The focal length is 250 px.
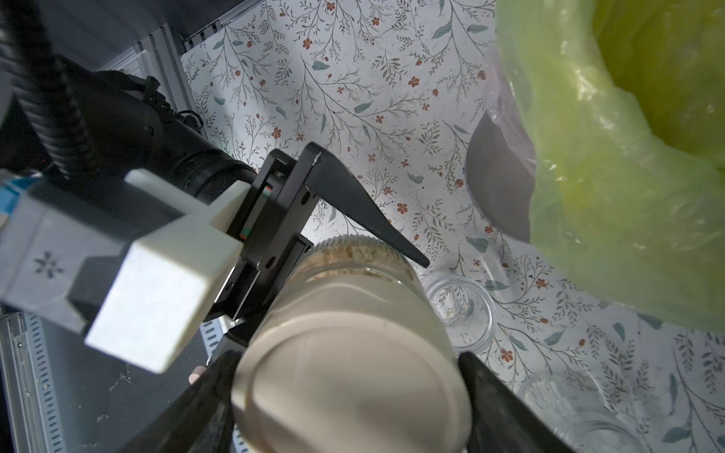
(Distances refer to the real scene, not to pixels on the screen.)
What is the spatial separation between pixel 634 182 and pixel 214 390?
0.594 ft

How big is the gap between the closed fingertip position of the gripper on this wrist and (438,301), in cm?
32.0

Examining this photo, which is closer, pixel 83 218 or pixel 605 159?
pixel 83 218

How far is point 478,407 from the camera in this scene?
3.21 inches

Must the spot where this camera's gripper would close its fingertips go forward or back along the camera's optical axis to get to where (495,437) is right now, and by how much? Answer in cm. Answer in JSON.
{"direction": "back", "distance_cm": 2.0}

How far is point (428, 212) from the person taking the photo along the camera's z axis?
15.65 inches

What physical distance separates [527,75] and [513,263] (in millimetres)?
291

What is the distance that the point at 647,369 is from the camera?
1.068ft

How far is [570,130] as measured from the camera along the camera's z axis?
12.8 cm

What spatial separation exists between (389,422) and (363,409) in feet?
0.033

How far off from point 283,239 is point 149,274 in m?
0.089

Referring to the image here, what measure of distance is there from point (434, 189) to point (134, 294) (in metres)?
0.390

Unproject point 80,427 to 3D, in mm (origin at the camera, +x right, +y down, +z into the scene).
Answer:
(-507, 361, 477)

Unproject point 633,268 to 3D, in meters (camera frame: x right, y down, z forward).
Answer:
(0.149, 0.023, 0.134)

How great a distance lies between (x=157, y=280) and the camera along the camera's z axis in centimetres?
6.3

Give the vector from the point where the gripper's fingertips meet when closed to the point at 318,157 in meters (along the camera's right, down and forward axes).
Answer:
(-0.017, -0.082, 0.037)

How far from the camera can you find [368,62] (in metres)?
0.442

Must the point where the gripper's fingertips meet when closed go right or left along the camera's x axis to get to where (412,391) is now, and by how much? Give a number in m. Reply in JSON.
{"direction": "right", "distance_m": 0.019}

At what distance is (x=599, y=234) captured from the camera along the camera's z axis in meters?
0.144

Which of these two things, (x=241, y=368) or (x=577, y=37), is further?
(x=577, y=37)

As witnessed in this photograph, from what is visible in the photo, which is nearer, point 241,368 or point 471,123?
point 241,368

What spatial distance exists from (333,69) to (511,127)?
348mm

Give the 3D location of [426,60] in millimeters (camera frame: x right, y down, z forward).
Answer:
(125, -251, 423)

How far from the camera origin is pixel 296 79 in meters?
0.465

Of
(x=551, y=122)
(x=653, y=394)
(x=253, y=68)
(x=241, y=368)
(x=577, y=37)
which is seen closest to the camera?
(x=241, y=368)

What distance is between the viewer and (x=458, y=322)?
37.3 cm

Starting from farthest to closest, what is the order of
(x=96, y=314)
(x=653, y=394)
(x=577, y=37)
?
(x=653, y=394), (x=577, y=37), (x=96, y=314)
